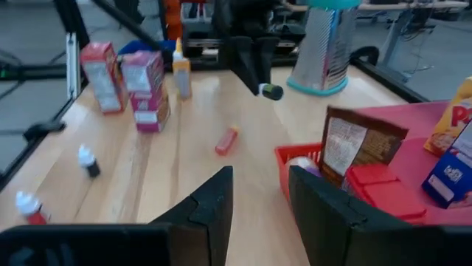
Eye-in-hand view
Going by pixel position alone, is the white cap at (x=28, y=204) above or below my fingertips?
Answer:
Below.
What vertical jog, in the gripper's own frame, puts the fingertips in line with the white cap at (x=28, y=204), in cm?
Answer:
Down: 10.6 cm.
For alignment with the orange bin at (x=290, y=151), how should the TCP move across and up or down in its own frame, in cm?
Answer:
Right: 5.9 cm, down: 7.3 cm.
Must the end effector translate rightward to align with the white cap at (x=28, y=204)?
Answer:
No.
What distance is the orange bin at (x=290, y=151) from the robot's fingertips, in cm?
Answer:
20.6 cm.
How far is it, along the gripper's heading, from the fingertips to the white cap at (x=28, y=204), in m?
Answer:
0.118 m.
